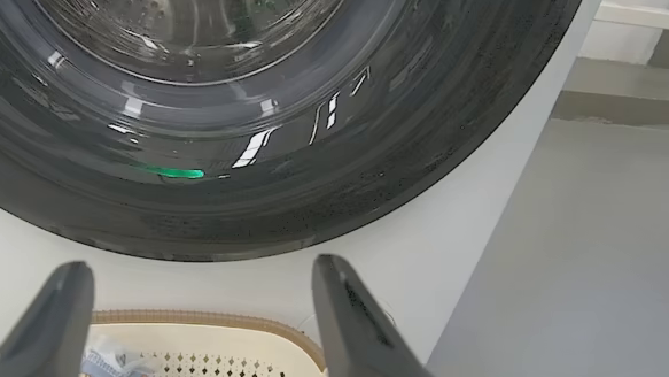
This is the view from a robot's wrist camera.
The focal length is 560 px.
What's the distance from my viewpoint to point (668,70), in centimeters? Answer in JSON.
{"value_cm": 159.3}
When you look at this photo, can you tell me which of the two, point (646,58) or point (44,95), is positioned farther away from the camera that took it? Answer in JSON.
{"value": "point (646,58)"}
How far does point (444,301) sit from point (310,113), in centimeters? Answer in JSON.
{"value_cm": 26.9}
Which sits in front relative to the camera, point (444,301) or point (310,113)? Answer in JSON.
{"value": "point (310,113)"}
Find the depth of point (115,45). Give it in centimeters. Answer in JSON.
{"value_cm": 41.0}
